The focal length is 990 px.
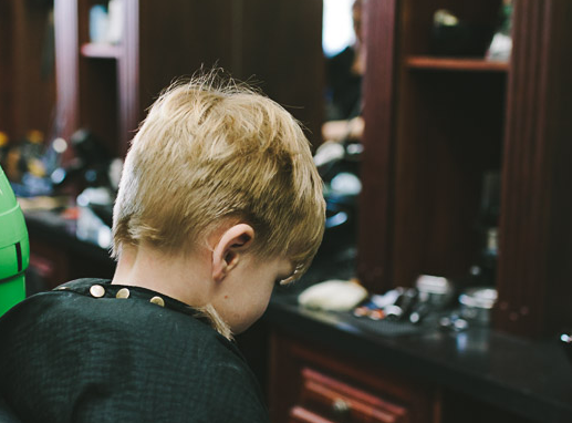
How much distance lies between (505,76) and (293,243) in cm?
149

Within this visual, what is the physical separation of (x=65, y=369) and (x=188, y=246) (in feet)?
0.74

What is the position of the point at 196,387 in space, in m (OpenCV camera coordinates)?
(-0.09, 0.18, 0.99)

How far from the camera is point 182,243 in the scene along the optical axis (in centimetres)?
115

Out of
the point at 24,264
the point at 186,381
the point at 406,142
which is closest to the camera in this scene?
the point at 186,381

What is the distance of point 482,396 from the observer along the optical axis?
70.6 inches

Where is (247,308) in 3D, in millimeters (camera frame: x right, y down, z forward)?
(-47, 118, 1207)

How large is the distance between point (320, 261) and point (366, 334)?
0.74m

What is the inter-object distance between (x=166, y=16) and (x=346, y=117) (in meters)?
0.71

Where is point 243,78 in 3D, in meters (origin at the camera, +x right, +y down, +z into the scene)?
(-0.14, -0.46, 3.44)

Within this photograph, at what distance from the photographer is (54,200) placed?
401cm

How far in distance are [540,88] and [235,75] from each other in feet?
5.30

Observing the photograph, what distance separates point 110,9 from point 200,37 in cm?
59

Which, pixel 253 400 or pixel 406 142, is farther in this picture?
pixel 406 142

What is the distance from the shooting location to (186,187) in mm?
1132

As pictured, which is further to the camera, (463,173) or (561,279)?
(463,173)

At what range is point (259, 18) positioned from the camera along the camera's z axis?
11.5 ft

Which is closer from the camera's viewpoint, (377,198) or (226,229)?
(226,229)

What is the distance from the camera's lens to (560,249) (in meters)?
2.05

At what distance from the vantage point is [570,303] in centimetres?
209

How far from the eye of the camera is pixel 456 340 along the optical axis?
2.07m

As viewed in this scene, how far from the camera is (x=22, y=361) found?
3.39 ft

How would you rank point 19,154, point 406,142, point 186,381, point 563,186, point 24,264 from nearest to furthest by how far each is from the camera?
point 186,381, point 24,264, point 563,186, point 406,142, point 19,154
